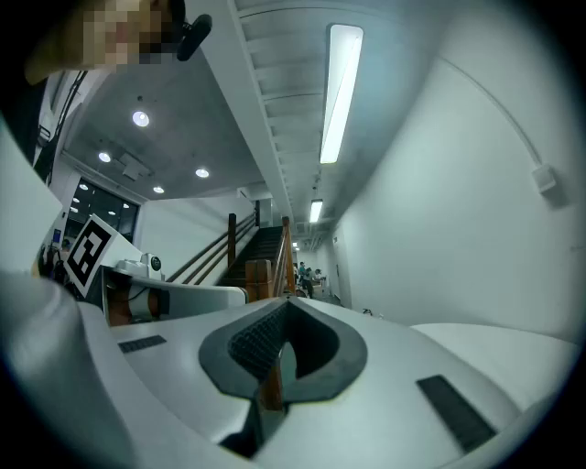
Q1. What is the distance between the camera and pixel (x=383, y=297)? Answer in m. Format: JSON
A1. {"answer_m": 1.429}

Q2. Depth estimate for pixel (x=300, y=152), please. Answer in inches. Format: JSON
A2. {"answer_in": 63.8}

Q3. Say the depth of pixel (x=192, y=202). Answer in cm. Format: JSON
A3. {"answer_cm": 207.4}

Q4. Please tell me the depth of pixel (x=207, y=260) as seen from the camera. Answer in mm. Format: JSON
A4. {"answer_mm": 2278}

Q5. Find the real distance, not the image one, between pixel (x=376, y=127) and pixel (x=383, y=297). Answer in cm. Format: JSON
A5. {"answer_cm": 197.1}

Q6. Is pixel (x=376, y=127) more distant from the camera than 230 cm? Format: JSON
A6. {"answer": false}

